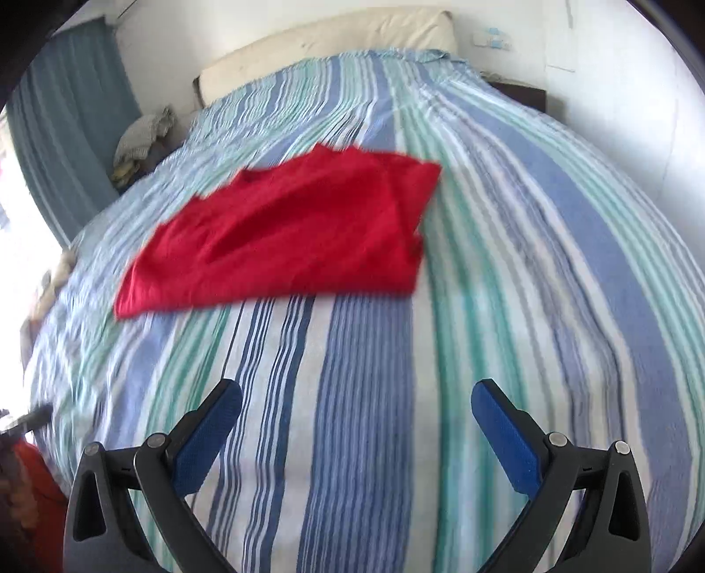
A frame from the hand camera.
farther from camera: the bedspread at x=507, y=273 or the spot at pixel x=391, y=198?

spot at pixel x=391, y=198

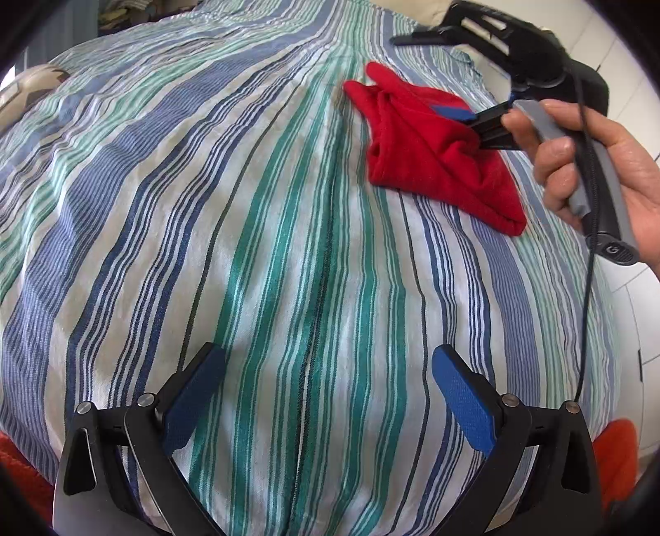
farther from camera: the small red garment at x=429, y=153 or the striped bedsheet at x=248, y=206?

small red garment

